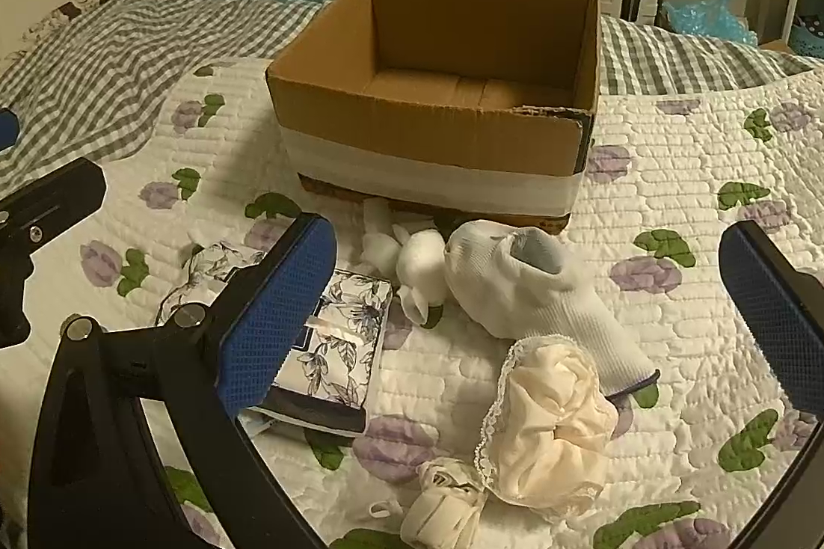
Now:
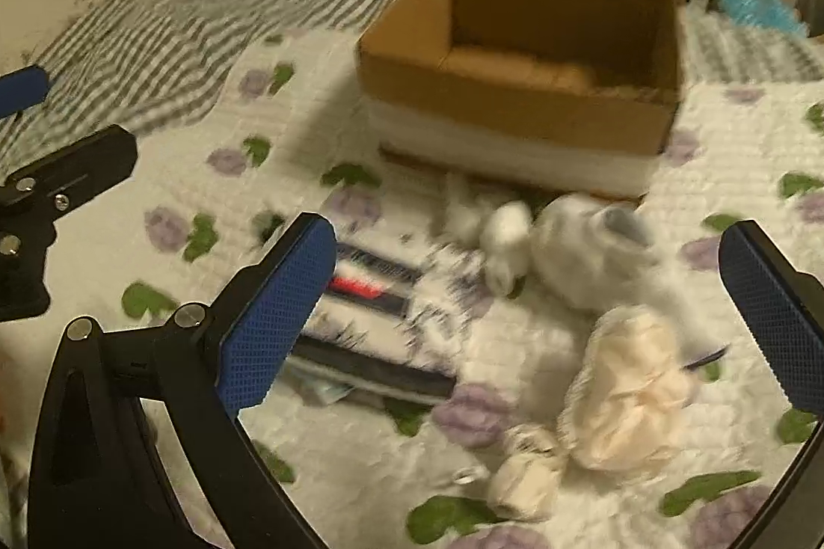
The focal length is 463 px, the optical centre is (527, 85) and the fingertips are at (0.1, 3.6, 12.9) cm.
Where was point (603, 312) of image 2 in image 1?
[515, 341]
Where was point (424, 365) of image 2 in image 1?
[328, 397]
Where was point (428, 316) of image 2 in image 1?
[329, 347]
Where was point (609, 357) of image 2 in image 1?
[522, 389]
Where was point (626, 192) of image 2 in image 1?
[548, 213]
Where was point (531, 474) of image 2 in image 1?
[446, 510]
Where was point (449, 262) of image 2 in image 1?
[356, 292]
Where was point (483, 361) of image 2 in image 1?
[400, 393]
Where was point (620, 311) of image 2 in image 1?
[532, 340]
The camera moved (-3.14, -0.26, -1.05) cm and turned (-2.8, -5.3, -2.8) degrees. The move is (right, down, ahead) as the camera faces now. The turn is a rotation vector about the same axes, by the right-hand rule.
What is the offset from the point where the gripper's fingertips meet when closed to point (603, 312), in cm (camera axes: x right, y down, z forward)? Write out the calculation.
In image 1: (515, 341)
Lens distortion: too large to triangulate
Depth ≈ 23.4 cm
Right of the camera ≈ 4.2 cm
Down from the camera ≈ 12.7 cm
Offset = (right, down, depth) - fingertips = (4.2, 12.7, 23.4) - (0.1, 3.6, 12.9) = (4.1, 9.1, 10.5) cm
Is that point where the fingertips would close? no
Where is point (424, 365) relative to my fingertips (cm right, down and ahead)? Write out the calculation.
In image 1: (328, 397)
Lens distortion: too large to triangulate
Depth ≈ 17.6 cm
Right of the camera ≈ -4.6 cm
Down from the camera ≈ 12.5 cm
Offset = (right, down, depth) - fingertips = (-4.6, 12.5, 17.6) - (0.1, 3.6, 12.9) = (-4.7, 8.9, 4.7) cm
Is that point where the fingertips would close? no
